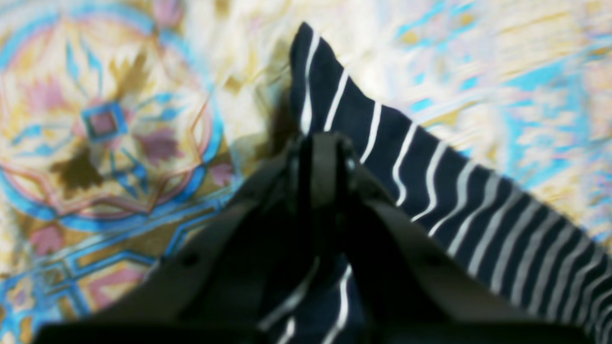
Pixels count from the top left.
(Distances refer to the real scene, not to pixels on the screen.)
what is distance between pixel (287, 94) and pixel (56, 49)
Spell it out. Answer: four inches
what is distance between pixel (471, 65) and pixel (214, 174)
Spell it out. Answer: seven inches
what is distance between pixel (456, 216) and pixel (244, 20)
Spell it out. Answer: seven inches
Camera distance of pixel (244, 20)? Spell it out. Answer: five inches
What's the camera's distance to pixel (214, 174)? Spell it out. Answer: five inches
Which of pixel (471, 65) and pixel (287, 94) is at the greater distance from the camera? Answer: pixel (471, 65)
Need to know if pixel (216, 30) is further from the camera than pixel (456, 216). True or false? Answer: false
